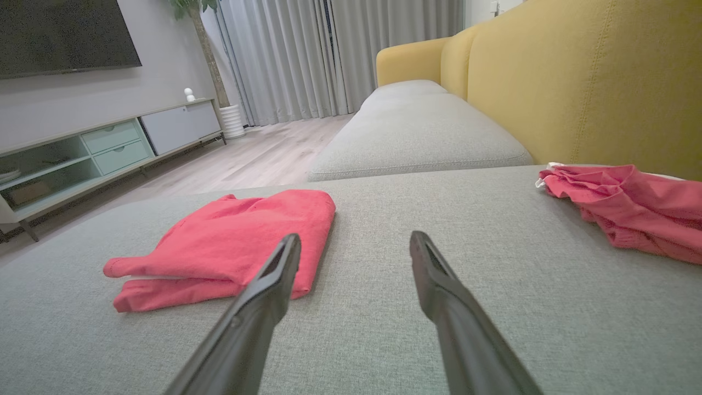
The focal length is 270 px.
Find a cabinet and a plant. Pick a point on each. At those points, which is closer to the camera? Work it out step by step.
Cabinet: pixel (175, 124), depth ≈ 235.4 cm
Plant: pixel (205, 49), depth ≈ 293.7 cm
Comparison: 235.4 < 293.7
Closer to the camera: cabinet
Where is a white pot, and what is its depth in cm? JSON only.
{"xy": [231, 121], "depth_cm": 317.8}
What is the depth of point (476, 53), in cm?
122.7
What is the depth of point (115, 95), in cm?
218.5
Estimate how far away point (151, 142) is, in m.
2.13
